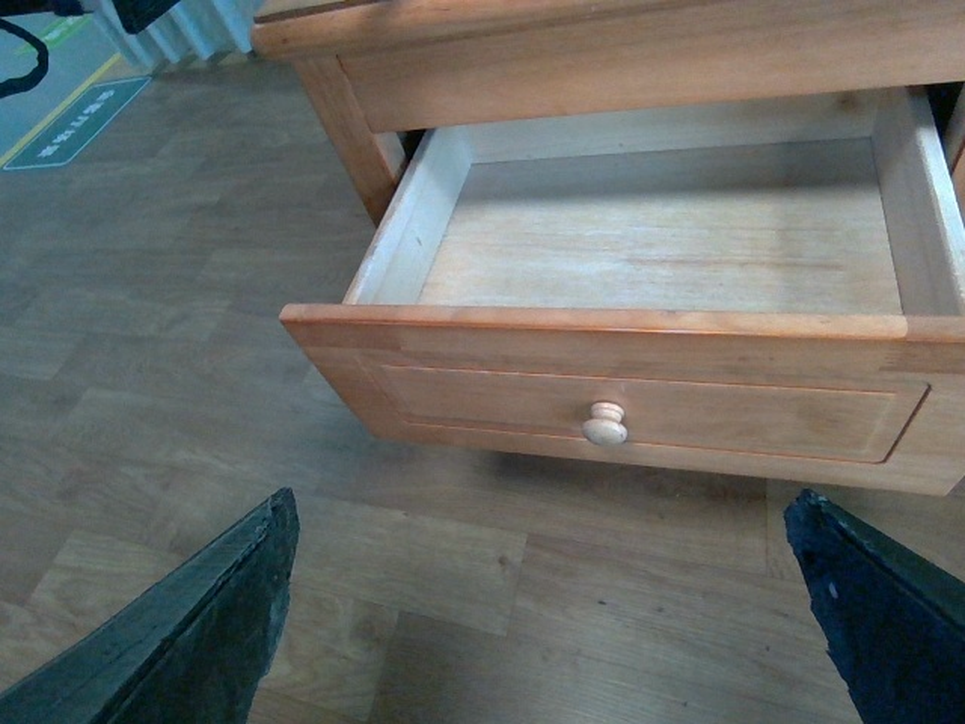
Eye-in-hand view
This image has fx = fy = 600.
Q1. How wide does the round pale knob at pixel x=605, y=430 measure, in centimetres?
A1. 2.0 centimetres

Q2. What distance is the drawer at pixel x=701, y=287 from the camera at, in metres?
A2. 0.417 metres

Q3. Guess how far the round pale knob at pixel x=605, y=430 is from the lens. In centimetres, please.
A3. 32.3 centimetres

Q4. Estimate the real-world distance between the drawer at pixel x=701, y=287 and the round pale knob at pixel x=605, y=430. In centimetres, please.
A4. 15.6 centimetres

